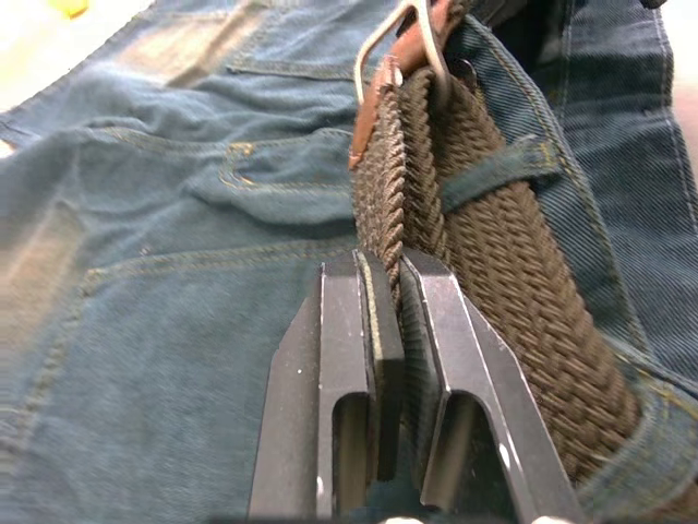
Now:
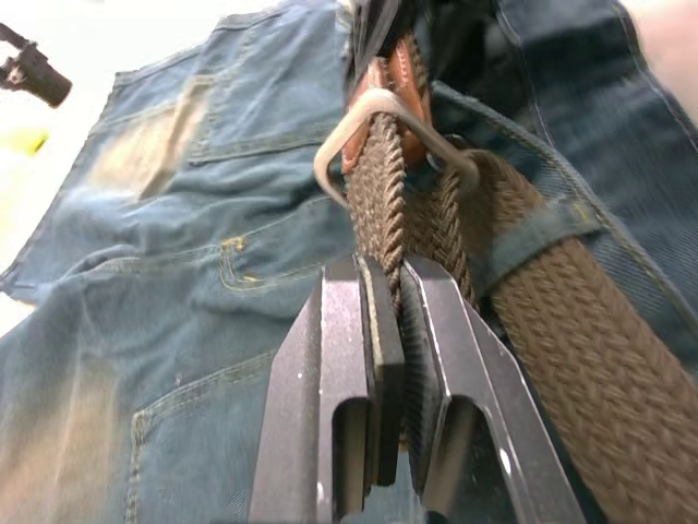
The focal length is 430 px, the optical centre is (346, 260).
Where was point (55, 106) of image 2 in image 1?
out of view
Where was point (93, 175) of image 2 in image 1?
[124, 54]
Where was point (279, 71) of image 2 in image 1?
[339, 13]
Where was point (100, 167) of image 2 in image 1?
[134, 50]
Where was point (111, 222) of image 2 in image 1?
[131, 97]
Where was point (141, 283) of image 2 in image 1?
[140, 157]
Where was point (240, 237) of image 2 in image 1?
[250, 144]
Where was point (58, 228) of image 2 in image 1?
[72, 91]
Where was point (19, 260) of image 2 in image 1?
[22, 107]
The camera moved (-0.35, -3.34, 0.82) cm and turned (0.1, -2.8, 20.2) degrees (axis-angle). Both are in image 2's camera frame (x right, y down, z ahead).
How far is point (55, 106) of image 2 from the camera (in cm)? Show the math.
In image 1: out of view, so can't triangulate
Estimated depth ≈ 60.9 cm
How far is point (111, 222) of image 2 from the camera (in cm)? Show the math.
In image 1: (131, 97)
Lens distortion: small
With the camera's turn undone = (131, 97) rotated by (-0.1, 2.8, -20.2) degrees = (115, 180)
Disparity in y = 180 - 222 = -42 px
Pixels from centre = 180 - 260 = -80 px
Depth = (focal length × move down - pixels from centre × move ahead) / disparity = (430 × (-3.34) - (-80) × 0.82) / (-42) = (-1436.2 - (-65.6)) / (-42) = -1370.6 / (-42) = 32.6 cm
